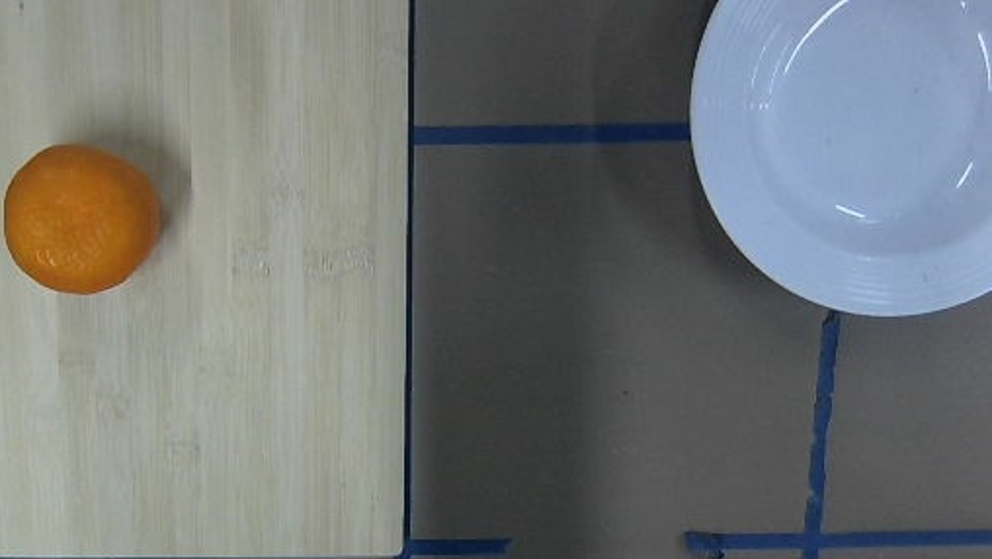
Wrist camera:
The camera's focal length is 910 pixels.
**What's the z-distance of the orange at [82, 217] from the camera?**
About 16.4 in from the camera.

**Find the distance between the round plate at [842, 81] and the camera.**
About 19.0 in.

**Let's figure out how wide the orange at [82, 217] is.**
Roughly 2.7 in.

